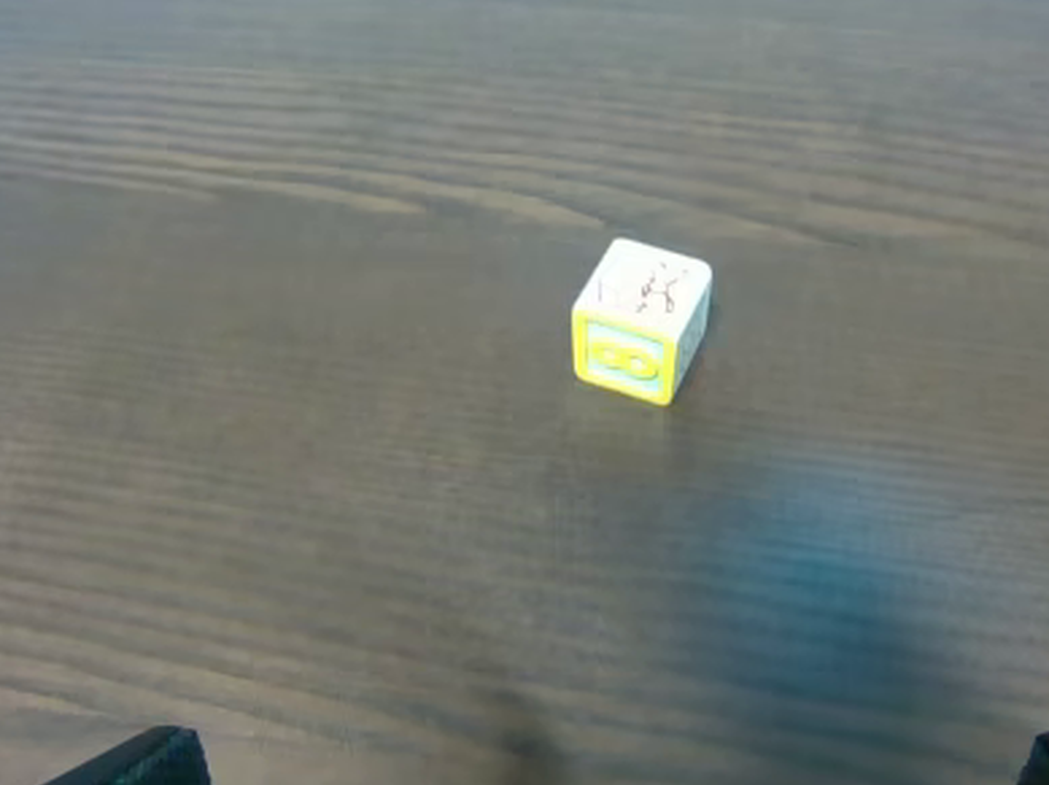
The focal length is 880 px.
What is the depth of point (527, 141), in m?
0.325
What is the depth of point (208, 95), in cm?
34.3
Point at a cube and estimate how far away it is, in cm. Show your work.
Location: (643, 300)
Endpoints: (618, 389), (658, 249)
Apparent span = √((658 - 618)² + (389 - 249)²) = 146 px
True span ≈ 4.1 cm
Depth = focal length × true span / apparent span = 880 × 4.1 / 146 = 24.7 cm
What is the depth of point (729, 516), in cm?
23.3
